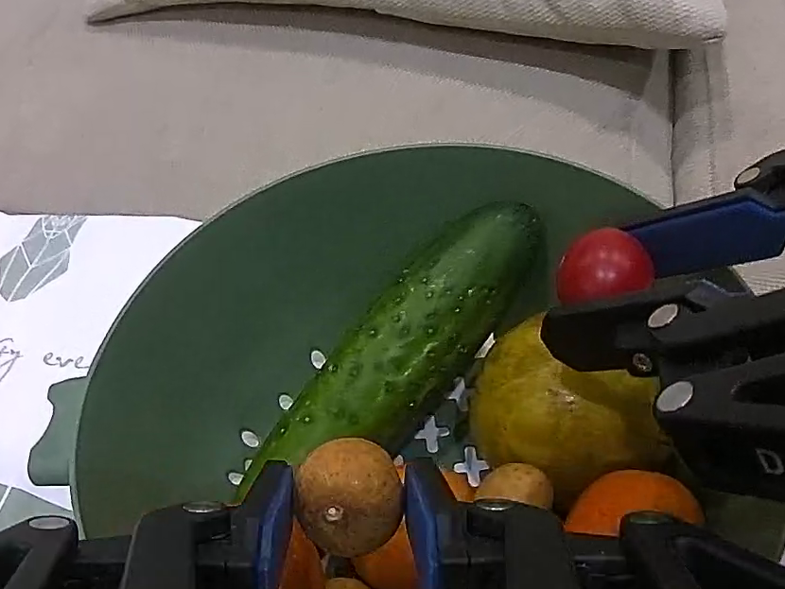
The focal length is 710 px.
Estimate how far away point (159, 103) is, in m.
0.418
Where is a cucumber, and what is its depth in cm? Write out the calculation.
Location: (423, 331)
Opposite edges: (355, 324), (440, 396)
Size in the image = √((440 - 355)² + (396 - 324)²) = 111 px
Actual size ≈ 3.5 cm
Distance = focal length × actual size / size in the image = 710 × 3.5 / 111 = 22.4 cm
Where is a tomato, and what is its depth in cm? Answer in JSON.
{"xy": [606, 263], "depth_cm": 16.7}
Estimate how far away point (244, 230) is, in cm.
23.2
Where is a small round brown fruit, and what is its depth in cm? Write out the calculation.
Location: (349, 493)
Opposite edges: (349, 438), (349, 556)
Size in the image = 556 - 438 = 118 px
Actual size ≈ 2.5 cm
Distance = focal length × actual size / size in the image = 710 × 2.5 / 118 = 15.0 cm
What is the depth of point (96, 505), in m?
0.173
